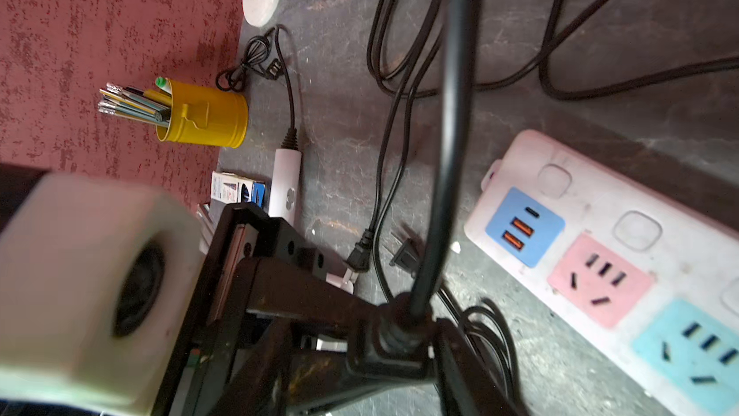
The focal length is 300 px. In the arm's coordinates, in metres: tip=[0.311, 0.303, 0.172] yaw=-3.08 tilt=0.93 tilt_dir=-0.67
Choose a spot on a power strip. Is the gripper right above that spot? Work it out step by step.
Power strip: at (672, 291)
Where the gripper would land: (364, 338)
Gap right in the picture ≈ 0.071 m
Gap up in the picture ≈ 0.003 m
Picture right, in the arm's axes = (cos(yaw), sin(yaw)) = (cos(-3.08), sin(-3.08)) = (-0.998, -0.062)
Picture up, in the arm's axes = (-sin(yaw), cos(yaw)) = (0.062, -0.998)
Move = gap right × picture right + gap up × picture up = 0.071 × (-0.998, -0.062) + 0.003 × (0.062, -0.998) = (-0.071, -0.007) m
New position = tip + move = (0.311, 0.303) + (-0.071, -0.007) = (0.240, 0.296) m
Distance to move = √((-0.071)² + (-0.007)²) = 0.071 m
Lined up (within 0.02 m)? 0.071 ≥ 0.02, so no
